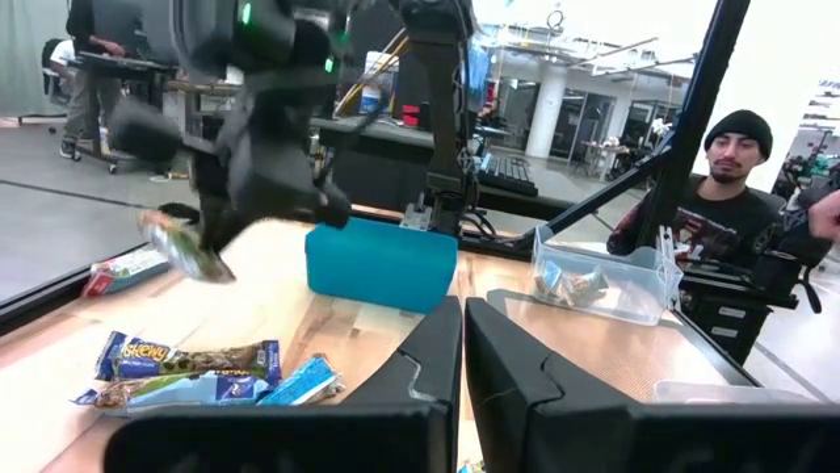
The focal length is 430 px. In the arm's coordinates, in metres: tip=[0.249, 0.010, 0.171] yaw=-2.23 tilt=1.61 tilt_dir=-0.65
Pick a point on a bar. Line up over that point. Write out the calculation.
Bar: pixel (184, 247)
Going straight down, the gripper lands: below the picture
Gap right in the picture ≈ -0.204 m
Gap up in the picture ≈ 0.244 m
Picture right, in the arm's axes = (cos(yaw), sin(yaw)) = (cos(-2.23), sin(-2.23)) = (-0.612, -0.790)
Picture up, in the arm's axes = (-sin(yaw), cos(yaw)) = (0.790, -0.612)
Move = gap right × picture right + gap up × picture up = -0.204 × (-0.612, -0.790) + 0.244 × (0.790, -0.612) = (0.318, 0.012) m
New position = tip + move = (0.249, 0.010) + (0.318, 0.012) = (0.567, 0.022) m
Distance to move = √(0.318² + 0.012²) = 0.318 m
Already lined up (within 0.02 m)? 0.318 ≥ 0.02, so no
